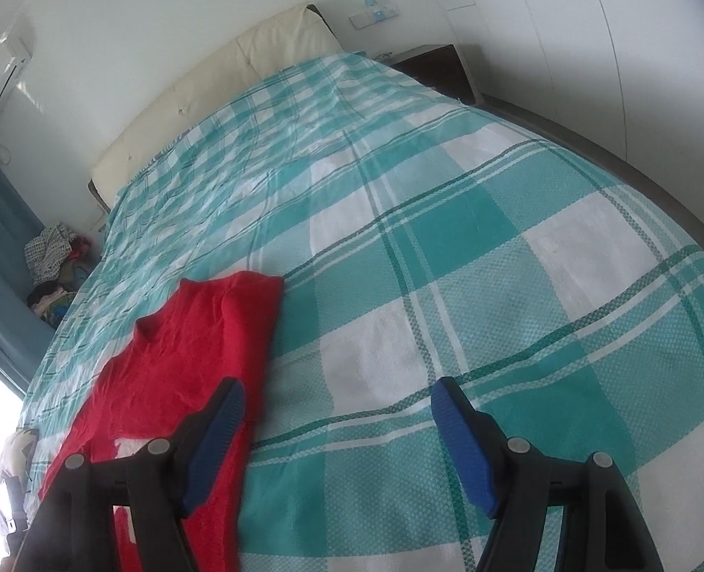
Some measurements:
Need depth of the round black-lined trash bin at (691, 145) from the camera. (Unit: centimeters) There isn't a round black-lined trash bin in this view.
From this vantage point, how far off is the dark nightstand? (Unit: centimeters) Its depth is about 116.8 centimetres.
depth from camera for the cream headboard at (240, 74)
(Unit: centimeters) Its depth is about 121.7 centimetres.
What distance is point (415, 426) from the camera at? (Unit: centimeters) That's 17.3 centimetres.
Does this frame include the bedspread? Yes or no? Yes
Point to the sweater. (188, 367)
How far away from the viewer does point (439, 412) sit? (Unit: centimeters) 10.5 centimetres.
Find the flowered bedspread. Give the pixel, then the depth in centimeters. I can't answer that: there isn't a flowered bedspread in the photo.
